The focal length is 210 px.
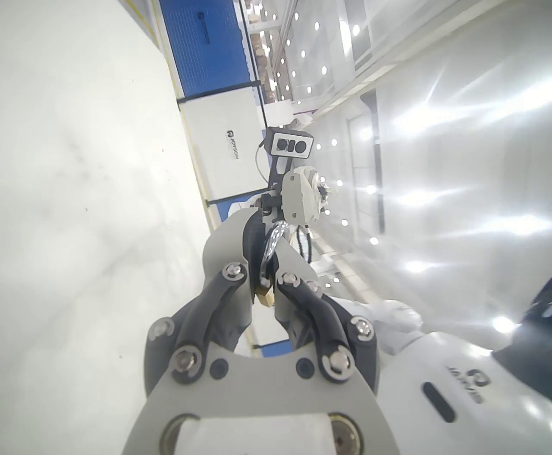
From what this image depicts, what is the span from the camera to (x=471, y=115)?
8.225ft

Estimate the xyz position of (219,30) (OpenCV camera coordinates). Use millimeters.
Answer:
(-610, -2465, 2434)

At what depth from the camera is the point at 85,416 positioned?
0.158 meters

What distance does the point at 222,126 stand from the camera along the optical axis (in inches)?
110.88

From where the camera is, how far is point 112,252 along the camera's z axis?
235 mm

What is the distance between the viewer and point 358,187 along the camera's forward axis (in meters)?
5.342

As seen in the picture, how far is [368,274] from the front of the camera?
5.660 m

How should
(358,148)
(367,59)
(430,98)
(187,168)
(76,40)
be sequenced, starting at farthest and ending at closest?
1. (358,148)
2. (367,59)
3. (430,98)
4. (187,168)
5. (76,40)

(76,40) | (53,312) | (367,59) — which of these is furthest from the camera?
(367,59)

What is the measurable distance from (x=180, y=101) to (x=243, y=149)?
102.0 centimetres

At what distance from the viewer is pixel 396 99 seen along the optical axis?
3.563 m

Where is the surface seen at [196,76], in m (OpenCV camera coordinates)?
(-0.933, -1.969, 2.601)

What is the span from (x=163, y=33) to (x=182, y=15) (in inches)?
12.75

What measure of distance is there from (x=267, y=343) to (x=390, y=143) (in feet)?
15.271

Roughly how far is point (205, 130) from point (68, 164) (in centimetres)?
300.2

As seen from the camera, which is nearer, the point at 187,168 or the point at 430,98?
the point at 187,168

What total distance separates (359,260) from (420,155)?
3.320 meters

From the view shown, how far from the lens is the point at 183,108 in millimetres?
2723

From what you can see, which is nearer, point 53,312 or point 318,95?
point 53,312

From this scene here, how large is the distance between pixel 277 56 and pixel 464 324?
27.761 ft

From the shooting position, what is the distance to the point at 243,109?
2.764 m

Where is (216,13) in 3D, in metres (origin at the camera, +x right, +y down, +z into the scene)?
(-0.639, -2.643, 2.362)

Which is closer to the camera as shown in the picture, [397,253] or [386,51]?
[386,51]
